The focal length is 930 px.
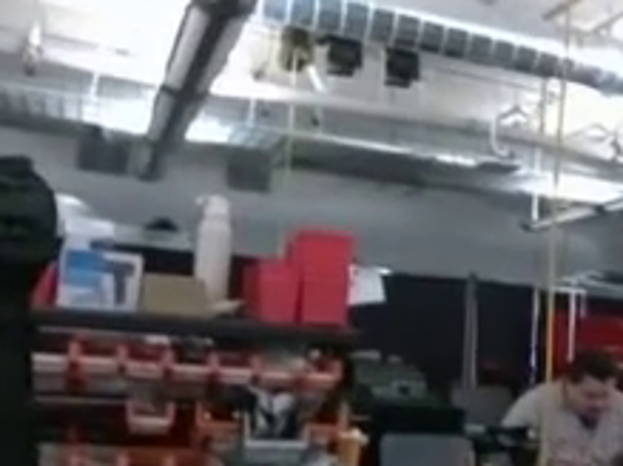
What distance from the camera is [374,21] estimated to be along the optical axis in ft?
13.30

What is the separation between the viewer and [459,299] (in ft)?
16.48

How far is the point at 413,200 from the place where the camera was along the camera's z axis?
17.201ft

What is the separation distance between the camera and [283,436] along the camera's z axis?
2.28m

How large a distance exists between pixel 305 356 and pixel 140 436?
16.84 inches

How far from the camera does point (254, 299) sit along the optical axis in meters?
2.36

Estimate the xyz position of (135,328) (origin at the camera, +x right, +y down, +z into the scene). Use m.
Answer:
(-0.394, 0.226, 2.271)

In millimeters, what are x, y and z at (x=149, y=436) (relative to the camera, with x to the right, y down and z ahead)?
(-375, 489, 2302)

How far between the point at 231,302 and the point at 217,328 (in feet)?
0.48

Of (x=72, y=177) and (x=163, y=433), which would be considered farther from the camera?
(x=72, y=177)

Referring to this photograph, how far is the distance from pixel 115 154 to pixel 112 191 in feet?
0.65

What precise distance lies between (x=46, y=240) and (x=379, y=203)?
4.56 meters

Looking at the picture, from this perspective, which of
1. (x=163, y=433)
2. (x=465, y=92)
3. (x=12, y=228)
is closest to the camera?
(x=12, y=228)

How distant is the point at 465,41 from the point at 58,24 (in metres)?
1.76

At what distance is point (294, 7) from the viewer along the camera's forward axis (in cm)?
402.9

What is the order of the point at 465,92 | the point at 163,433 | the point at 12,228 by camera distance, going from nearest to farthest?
the point at 12,228 < the point at 163,433 < the point at 465,92

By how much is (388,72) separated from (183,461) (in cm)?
281.6

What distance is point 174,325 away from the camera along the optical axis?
227.4cm

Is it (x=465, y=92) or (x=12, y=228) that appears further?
(x=465, y=92)

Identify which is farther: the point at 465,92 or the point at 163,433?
the point at 465,92

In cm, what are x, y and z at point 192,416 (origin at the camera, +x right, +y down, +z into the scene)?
(-27.7, 44.5, 230.7)

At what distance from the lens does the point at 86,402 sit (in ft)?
7.46

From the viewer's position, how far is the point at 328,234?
2.38 metres
